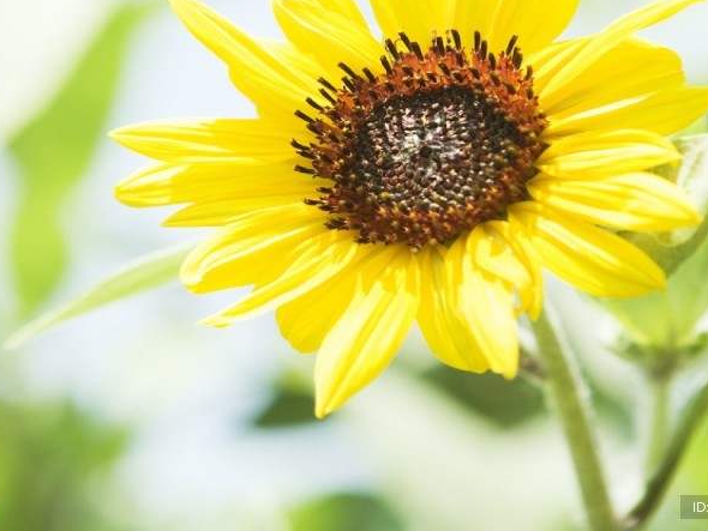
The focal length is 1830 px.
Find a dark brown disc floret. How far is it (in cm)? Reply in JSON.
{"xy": [423, 142], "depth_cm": 30.9}
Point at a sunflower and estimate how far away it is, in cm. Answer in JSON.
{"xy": [425, 150], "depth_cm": 30.9}
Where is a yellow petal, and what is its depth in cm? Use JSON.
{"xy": [211, 182], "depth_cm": 29.1}
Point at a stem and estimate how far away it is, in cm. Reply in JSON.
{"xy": [658, 421], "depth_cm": 29.9}
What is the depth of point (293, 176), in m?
0.300
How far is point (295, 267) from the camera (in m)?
0.283
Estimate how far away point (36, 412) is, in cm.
44.3
